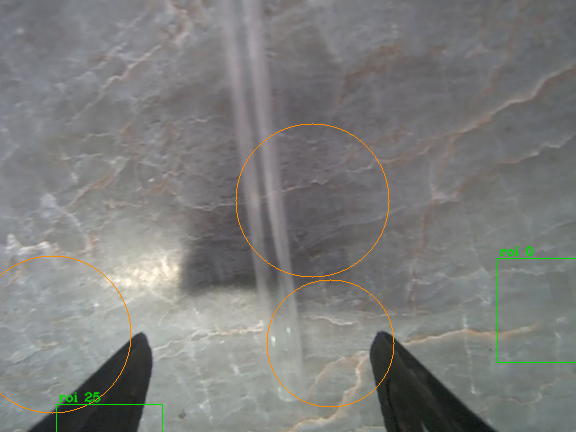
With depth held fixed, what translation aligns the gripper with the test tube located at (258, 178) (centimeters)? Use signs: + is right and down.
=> [-0.1, -5.0]
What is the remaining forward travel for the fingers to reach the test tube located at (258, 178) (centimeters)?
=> 3.4
